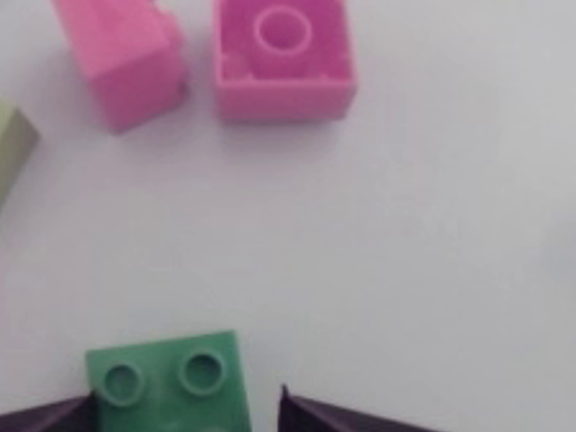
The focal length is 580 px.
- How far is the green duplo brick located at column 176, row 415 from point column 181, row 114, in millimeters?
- about 75 mm
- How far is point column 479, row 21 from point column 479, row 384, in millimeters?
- about 101 mm
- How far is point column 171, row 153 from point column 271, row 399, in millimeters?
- about 65 mm
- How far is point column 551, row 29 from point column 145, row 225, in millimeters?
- about 135 mm
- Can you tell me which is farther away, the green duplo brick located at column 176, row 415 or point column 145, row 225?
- point column 145, row 225
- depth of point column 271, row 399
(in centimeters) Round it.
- about 13 cm
